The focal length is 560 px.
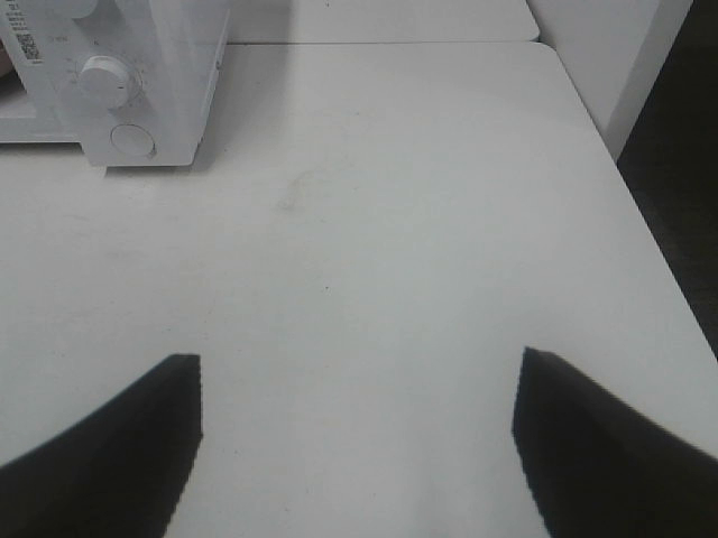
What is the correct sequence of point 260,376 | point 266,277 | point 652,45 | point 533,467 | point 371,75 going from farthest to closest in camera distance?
1. point 371,75
2. point 652,45
3. point 266,277
4. point 260,376
5. point 533,467

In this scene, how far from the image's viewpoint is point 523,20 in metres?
0.746

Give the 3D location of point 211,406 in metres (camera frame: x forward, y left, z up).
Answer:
(0.382, 0.100, -0.109)

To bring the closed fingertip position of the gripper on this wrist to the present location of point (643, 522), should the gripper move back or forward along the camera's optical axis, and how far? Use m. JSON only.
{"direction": "back", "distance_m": 0.046}

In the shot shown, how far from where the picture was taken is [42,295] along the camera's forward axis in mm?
441

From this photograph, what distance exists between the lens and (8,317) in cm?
42.8

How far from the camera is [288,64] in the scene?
668mm

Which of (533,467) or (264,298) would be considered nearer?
(533,467)

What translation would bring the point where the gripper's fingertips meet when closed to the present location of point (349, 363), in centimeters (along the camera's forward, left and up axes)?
(28.4, 0.7, -5.3)

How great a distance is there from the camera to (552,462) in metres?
0.103

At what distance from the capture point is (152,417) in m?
0.092

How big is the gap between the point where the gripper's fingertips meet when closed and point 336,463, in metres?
0.260

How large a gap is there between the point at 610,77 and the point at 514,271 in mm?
267

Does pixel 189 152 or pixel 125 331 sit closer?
pixel 125 331

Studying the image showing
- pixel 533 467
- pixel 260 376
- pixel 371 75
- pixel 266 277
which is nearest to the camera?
pixel 533 467

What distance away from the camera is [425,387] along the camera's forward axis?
1.288 ft

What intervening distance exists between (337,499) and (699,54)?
2438 mm

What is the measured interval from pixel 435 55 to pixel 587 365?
1.412 ft

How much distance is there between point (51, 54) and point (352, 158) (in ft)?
0.877

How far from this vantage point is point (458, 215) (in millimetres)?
507

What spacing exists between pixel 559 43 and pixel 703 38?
202.3cm

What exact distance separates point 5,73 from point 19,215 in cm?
14.5

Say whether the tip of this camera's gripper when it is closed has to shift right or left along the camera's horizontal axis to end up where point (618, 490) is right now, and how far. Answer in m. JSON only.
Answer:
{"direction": "right", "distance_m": 0.037}

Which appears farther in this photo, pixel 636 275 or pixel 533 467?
pixel 636 275

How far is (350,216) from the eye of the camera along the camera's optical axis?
1.650 ft

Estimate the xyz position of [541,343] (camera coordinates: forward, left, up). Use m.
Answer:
(0.419, -0.136, -0.072)

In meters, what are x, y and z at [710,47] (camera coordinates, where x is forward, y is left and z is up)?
(2.222, -1.383, 0.784)
